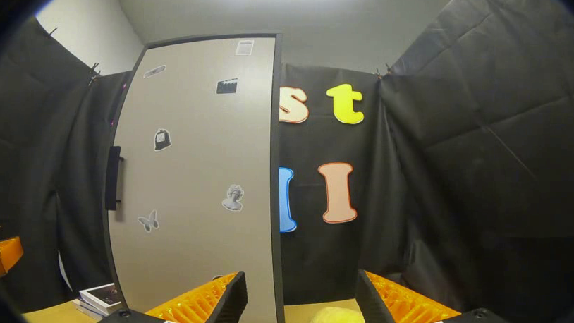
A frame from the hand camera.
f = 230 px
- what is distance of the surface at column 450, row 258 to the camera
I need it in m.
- Looks like 0.551 metres.
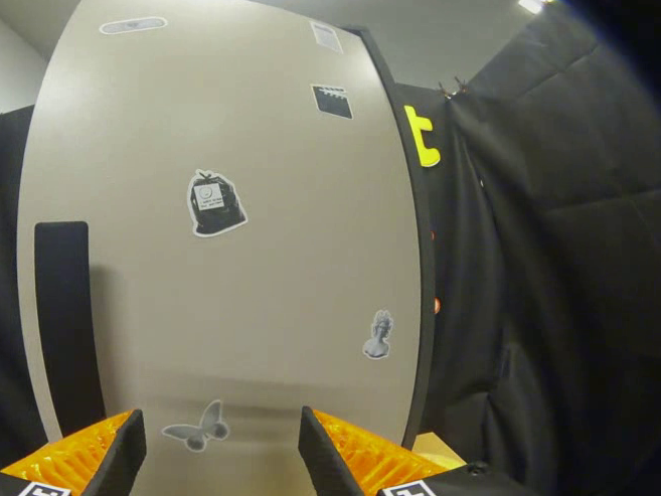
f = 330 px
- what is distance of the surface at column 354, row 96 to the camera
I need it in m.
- Looks like 0.323 metres.
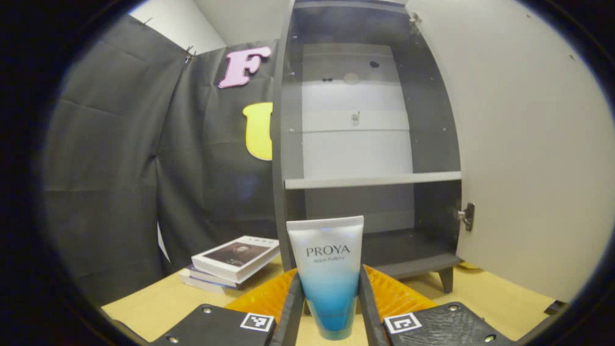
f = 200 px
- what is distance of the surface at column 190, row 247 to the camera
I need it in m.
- Looks like 0.618 metres.
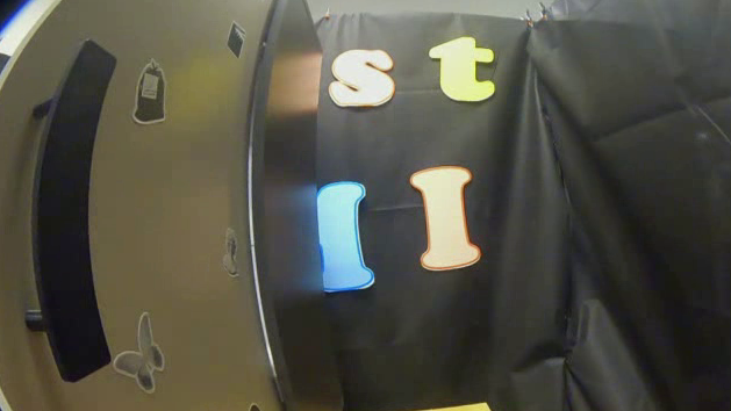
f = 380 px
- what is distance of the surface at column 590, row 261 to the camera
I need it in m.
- Looks like 0.776 metres.
